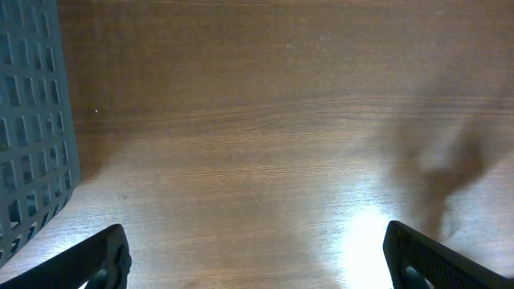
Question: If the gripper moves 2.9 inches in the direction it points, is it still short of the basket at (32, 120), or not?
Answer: Yes.

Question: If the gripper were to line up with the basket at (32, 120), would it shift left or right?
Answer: Left.

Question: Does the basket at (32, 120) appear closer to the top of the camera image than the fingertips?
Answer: Yes.

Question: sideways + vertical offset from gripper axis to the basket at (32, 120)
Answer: Left by 9.2 inches, then down by 0.9 inches.

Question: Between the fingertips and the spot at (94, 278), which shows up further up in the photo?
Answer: The fingertips.

